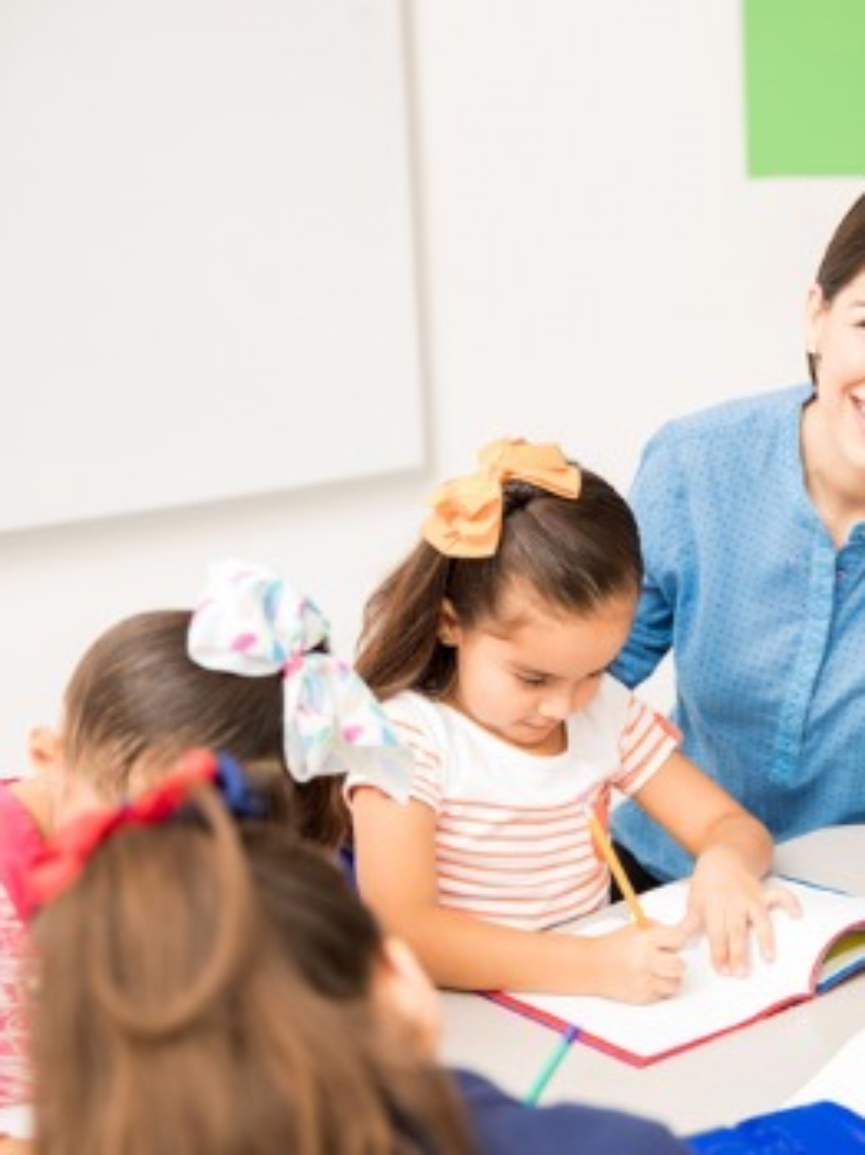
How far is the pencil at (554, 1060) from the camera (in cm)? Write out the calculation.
Edge pixels: (575, 1027), (528, 1104)
True size across the line of sight ≈ 6.3 cm
Size in pixels = sqrt((575 - 528)^2 + (1104 - 1027)^2) = 90 px
Focal length ≈ 2010 px
Distance from the camera = focal length * true size / size in pixels = 2010 * 6.3 / 90 = 140.7 cm
